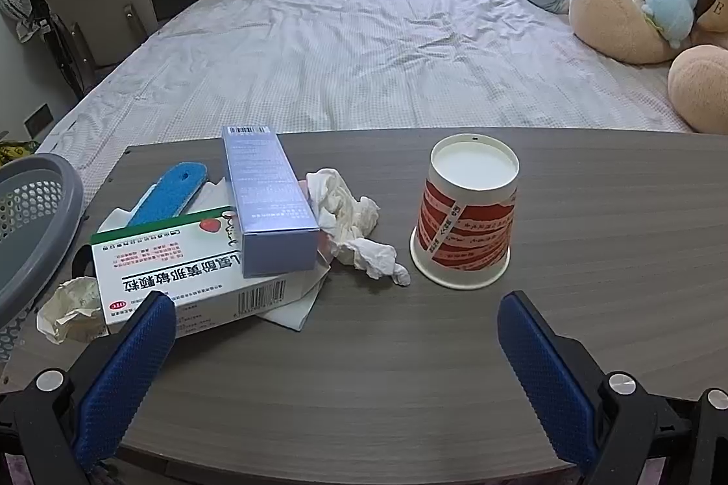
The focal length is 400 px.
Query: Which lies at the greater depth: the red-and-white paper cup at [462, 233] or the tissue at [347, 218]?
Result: The tissue.
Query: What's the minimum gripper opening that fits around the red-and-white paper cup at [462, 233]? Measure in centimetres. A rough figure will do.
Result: 6 centimetres.
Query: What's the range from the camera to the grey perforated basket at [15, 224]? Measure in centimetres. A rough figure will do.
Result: 43 centimetres.
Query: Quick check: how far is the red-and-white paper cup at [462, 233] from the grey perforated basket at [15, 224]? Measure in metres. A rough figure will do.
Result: 0.56 metres.
